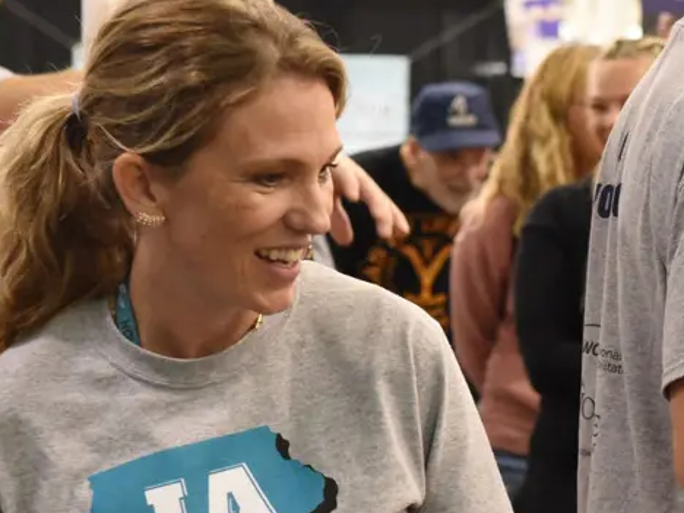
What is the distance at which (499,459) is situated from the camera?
4.52 metres

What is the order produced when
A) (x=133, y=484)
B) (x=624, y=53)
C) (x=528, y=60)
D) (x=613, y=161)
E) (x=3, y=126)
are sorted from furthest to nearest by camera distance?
(x=528, y=60) → (x=624, y=53) → (x=3, y=126) → (x=613, y=161) → (x=133, y=484)

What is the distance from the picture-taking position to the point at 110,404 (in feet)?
6.21

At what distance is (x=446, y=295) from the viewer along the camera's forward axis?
16.9ft

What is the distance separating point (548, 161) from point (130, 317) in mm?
2651

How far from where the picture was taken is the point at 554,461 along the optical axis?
4.13 meters

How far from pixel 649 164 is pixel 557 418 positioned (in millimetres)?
2072

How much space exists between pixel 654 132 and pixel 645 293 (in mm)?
176

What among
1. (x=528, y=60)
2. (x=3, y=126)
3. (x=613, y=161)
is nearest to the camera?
(x=613, y=161)

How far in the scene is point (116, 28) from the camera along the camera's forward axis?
1.94 meters

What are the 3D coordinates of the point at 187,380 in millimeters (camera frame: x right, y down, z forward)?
(-145, 119, 1903)

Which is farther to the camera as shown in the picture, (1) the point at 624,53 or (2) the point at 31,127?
(1) the point at 624,53

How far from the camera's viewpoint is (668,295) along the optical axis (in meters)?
2.03

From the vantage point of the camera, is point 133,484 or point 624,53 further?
point 624,53

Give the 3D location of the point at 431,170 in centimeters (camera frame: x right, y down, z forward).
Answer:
(24, -23, 530)

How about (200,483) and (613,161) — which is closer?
(200,483)

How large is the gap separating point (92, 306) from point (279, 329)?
192 mm

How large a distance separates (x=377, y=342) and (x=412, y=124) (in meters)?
3.47

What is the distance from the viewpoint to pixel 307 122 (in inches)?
75.3

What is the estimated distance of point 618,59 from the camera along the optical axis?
4.45 meters

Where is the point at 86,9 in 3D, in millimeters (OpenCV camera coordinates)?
(-721, -705, 5760)

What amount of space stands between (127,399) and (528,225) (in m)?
2.33

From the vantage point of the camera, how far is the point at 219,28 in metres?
1.89
